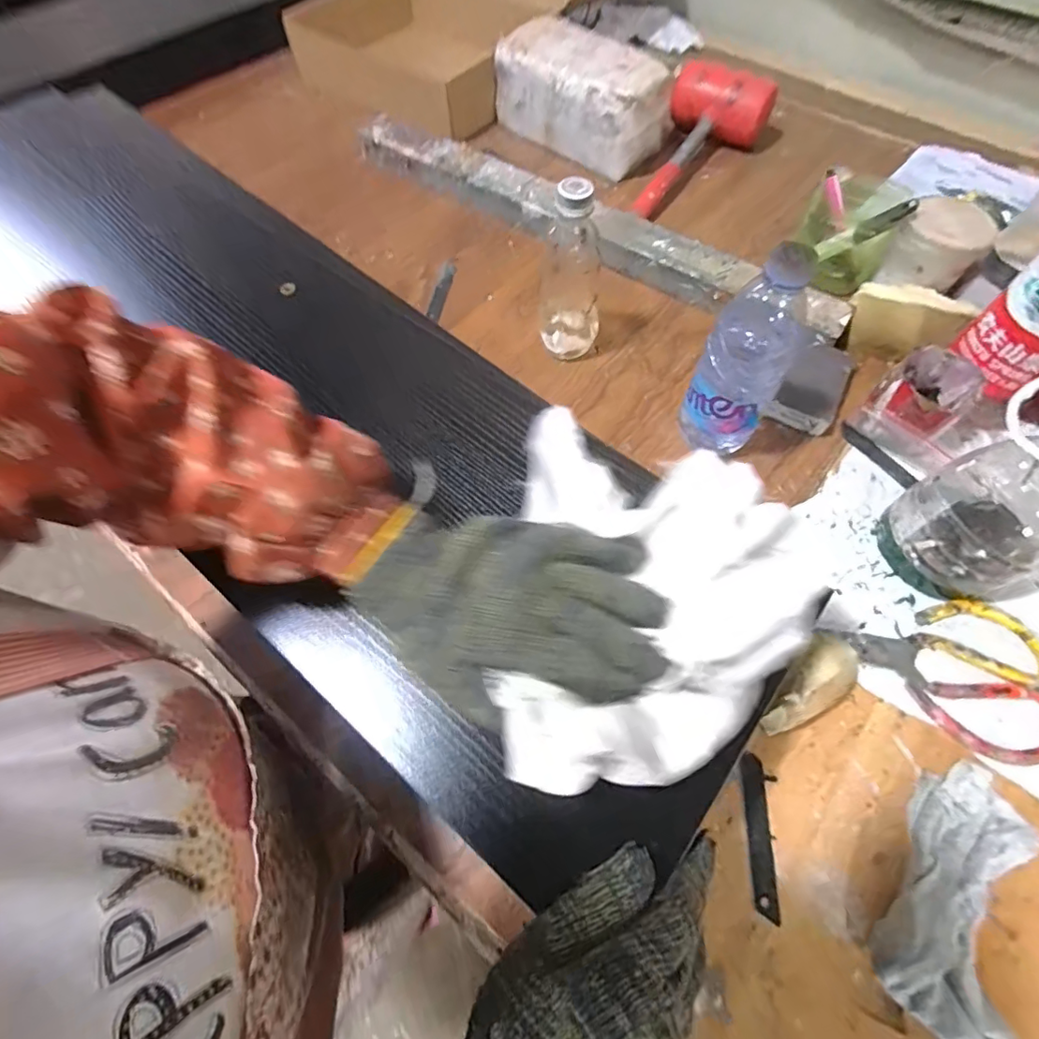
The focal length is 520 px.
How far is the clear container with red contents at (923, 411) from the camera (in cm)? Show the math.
Edges: (963, 359), (891, 458)
Actual span: about 11.3 cm
Apparent span = sqrt((963 - 891)^2 + (458 - 359)^2) = 122 px
Depth = focal length * actual span / apparent span = 520 * 11.3 / 122 = 48.2 cm
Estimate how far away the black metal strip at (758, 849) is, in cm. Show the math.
Edges: (752, 753), (771, 924)
Actual span: about 11.6 cm
Apparent span = sqrt((771 - 752)^2 + (924 - 753)^2) = 172 px
Depth = focal length * actual span / apparent span = 520 * 11.6 / 172 = 35.1 cm
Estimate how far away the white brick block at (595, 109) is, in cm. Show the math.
Edges: (495, 50), (668, 134)
Actual span: about 25.9 cm
Apparent span = sqrt((668 - 495)^2 + (134 - 50)^2) = 192 px
Depth = focal length * actual span / apparent span = 520 * 25.9 / 192 = 70.1 cm
